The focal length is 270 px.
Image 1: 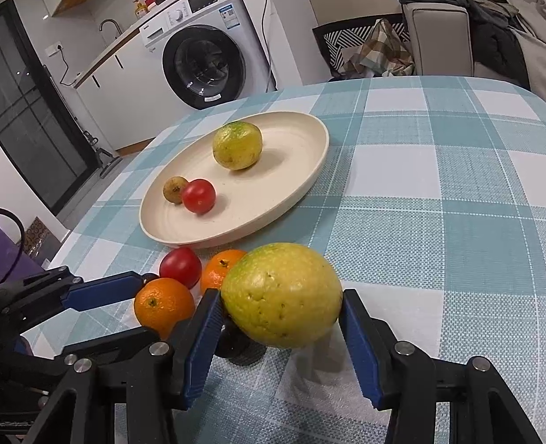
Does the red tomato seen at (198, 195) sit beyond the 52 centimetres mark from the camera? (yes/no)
no
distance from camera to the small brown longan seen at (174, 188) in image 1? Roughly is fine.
approx. 26 centimetres
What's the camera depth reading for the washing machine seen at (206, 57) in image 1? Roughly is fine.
approx. 130 centimetres
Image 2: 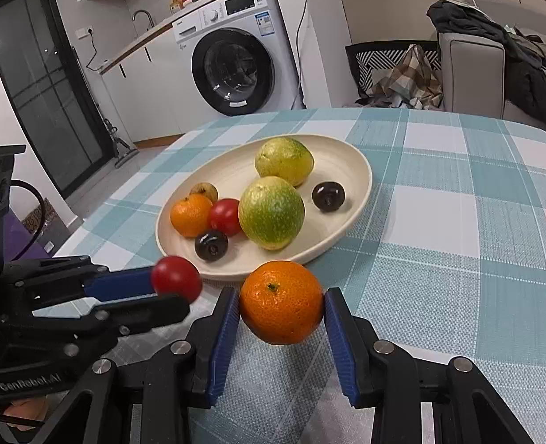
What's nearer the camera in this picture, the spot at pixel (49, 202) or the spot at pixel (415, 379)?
the spot at pixel (415, 379)
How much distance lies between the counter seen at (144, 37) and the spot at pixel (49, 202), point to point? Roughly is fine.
approx. 118 centimetres
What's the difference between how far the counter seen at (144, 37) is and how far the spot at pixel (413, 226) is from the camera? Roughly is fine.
approx. 113 centimetres
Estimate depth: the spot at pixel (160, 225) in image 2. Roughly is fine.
approx. 24 centimetres
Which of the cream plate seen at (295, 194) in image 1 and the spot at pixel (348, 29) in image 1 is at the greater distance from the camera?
the spot at pixel (348, 29) in image 1
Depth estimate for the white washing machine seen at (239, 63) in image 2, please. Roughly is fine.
approx. 135 centimetres
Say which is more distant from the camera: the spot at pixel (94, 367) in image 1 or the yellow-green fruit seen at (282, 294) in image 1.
the yellow-green fruit seen at (282, 294) in image 1
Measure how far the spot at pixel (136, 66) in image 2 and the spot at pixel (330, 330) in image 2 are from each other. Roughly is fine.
approx. 209 centimetres
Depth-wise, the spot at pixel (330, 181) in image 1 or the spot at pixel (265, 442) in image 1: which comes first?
the spot at pixel (265, 442) in image 1
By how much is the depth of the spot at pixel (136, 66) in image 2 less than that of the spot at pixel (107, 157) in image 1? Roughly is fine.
58 centimetres
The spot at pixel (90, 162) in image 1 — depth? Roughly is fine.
approx. 201 centimetres
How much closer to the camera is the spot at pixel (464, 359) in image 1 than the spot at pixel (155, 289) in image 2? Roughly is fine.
5 centimetres
